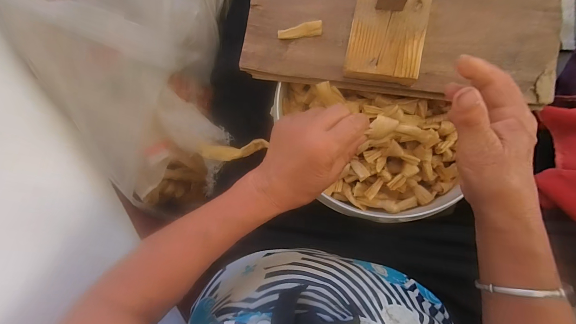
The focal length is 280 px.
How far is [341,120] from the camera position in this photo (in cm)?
25.8

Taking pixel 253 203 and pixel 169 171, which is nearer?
pixel 253 203

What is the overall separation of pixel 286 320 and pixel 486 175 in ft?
0.671

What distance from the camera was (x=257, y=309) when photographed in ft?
0.902

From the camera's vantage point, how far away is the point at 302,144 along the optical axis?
25.0 centimetres

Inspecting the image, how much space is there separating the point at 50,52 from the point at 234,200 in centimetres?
41.9

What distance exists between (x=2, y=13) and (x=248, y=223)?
0.557 metres

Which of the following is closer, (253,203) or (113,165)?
(253,203)

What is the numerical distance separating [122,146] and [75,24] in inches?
7.51

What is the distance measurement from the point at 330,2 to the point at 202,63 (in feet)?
0.801

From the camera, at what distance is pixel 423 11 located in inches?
13.26

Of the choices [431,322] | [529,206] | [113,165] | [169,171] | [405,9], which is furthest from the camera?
[169,171]

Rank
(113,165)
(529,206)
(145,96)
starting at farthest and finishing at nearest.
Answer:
(113,165), (145,96), (529,206)

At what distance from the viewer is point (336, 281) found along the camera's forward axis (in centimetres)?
27.8

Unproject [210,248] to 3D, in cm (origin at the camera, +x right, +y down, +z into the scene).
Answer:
(-7.7, 8.7, 27.6)

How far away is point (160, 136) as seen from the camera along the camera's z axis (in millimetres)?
435

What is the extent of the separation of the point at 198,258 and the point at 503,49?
0.431 metres

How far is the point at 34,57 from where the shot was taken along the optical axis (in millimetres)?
454

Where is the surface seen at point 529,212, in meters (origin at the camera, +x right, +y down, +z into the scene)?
(0.194, 0.040, 0.221)

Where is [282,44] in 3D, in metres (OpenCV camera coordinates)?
(-0.007, -0.161, 0.377)

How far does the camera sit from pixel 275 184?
26.6 centimetres

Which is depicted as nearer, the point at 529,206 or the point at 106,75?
the point at 529,206

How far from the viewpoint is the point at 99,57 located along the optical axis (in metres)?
0.426
